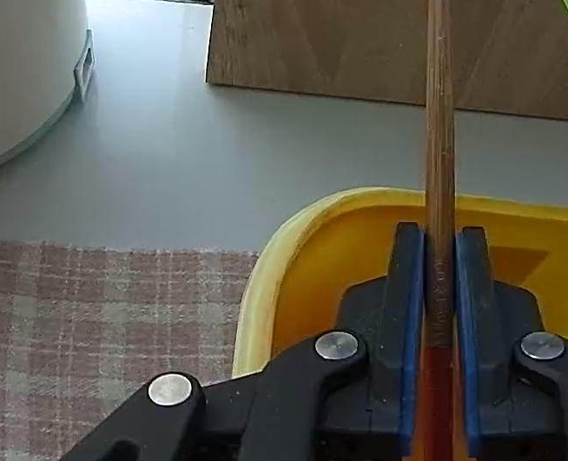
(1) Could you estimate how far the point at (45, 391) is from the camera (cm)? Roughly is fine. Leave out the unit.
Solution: 23
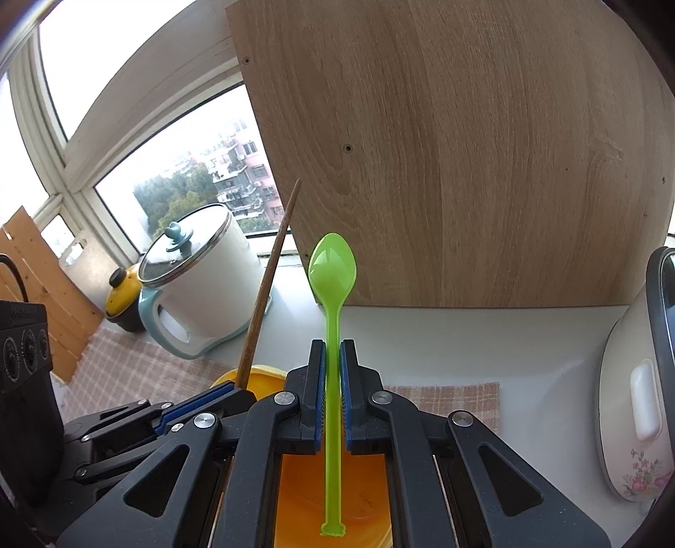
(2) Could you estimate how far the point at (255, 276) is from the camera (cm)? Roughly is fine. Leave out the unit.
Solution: 37
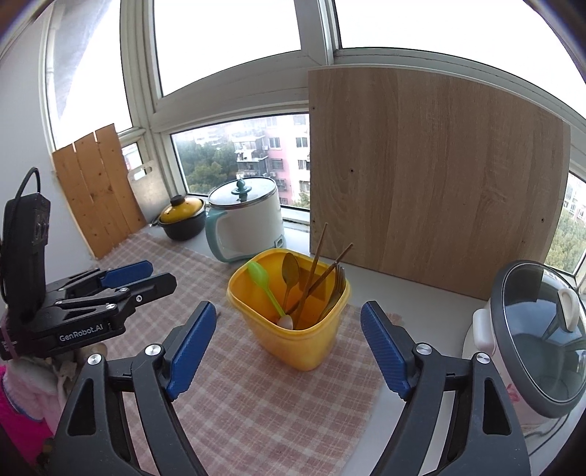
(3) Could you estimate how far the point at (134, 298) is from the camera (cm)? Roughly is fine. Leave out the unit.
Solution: 14
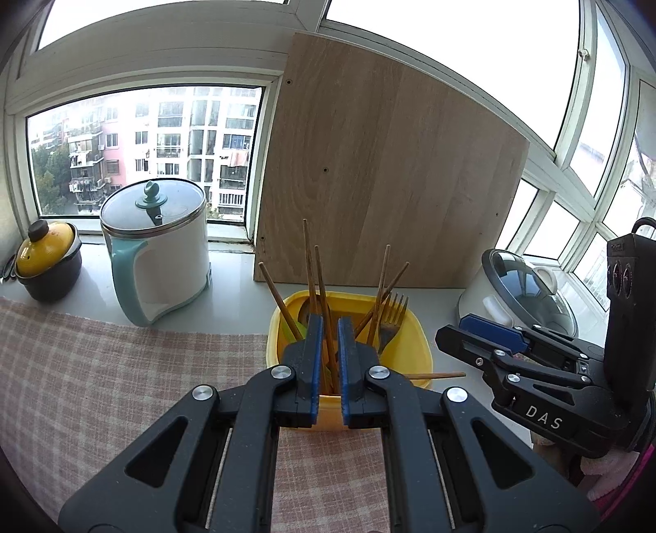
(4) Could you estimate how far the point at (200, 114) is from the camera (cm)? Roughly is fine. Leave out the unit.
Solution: 36
